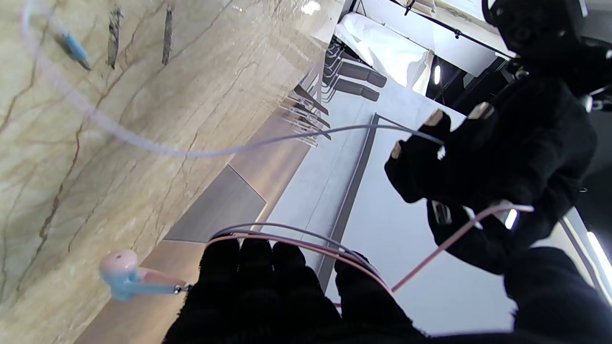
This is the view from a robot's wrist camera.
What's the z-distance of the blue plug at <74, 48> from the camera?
16.0 cm.
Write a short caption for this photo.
Gloved hand handling thin cords
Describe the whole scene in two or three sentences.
A black-gloved hand on the right holds thin pink and grey cords, which also run over dark gripper-like fingers at the bottom. On the left is a glossy, beige marble-patterned surface with a few small items on or above it. The view is tilted sideways, with dark chairs, pale walls and bright lights in the background.
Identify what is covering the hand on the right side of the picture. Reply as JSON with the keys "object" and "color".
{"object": "glove", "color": "black"}
